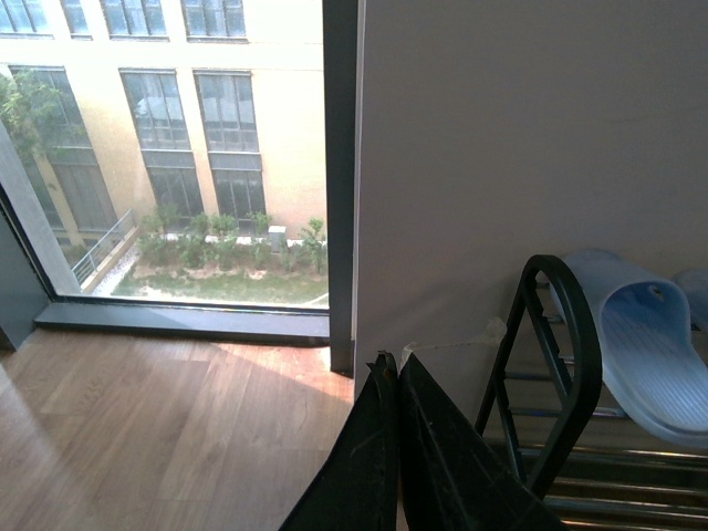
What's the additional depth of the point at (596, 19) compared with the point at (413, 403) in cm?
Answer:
28.5 centimeters
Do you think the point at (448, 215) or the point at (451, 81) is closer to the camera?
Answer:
the point at (451, 81)
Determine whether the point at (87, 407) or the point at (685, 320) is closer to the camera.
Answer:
the point at (685, 320)
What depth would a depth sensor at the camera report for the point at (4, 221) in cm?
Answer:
96.5 centimeters
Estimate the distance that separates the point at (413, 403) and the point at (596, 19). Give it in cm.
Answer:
41.6 centimeters
